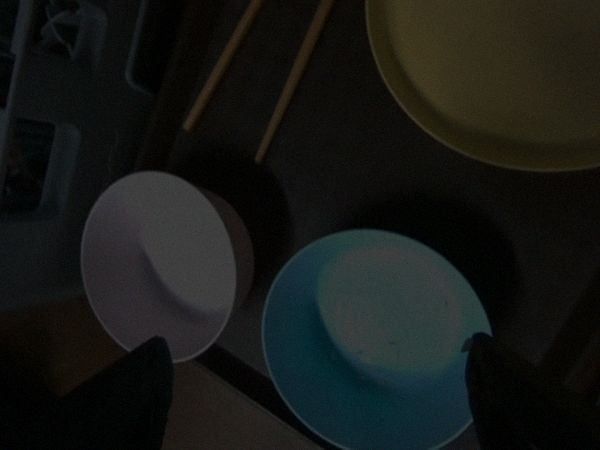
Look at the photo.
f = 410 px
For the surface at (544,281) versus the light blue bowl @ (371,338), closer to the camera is the surface at (544,281).
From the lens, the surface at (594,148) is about 197 mm away.
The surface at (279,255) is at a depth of 272 mm.
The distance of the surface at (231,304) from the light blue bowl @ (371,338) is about 89 mm.
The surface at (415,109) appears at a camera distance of 223 mm.
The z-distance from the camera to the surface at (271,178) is 270 mm.
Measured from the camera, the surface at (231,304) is 234 mm away.
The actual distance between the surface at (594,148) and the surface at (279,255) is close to 187 mm.
